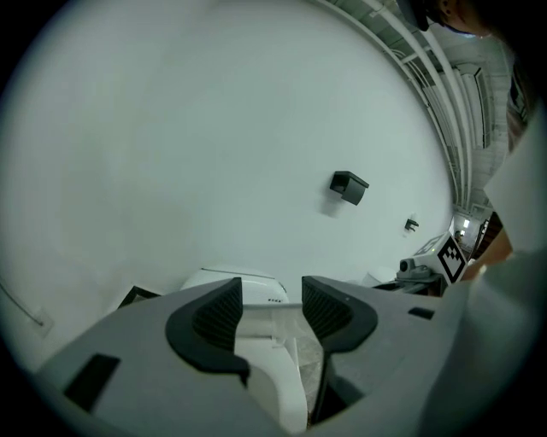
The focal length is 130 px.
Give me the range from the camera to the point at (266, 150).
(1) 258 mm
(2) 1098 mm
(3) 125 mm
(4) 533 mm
4
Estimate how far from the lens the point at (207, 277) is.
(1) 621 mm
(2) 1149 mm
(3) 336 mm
3
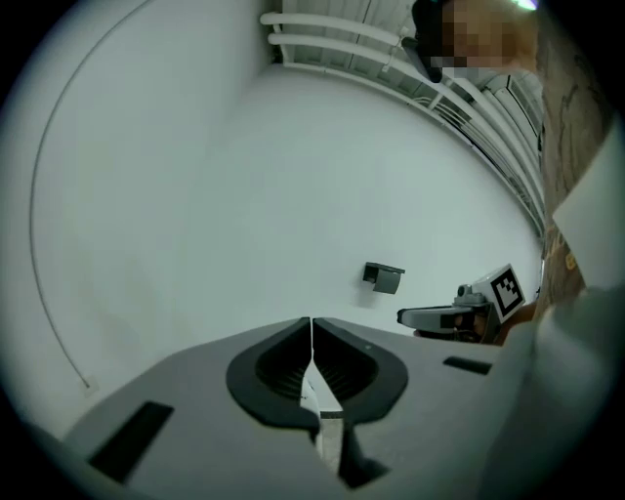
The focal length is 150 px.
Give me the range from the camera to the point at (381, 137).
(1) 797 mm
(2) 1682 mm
1
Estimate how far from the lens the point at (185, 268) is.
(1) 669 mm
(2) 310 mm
1
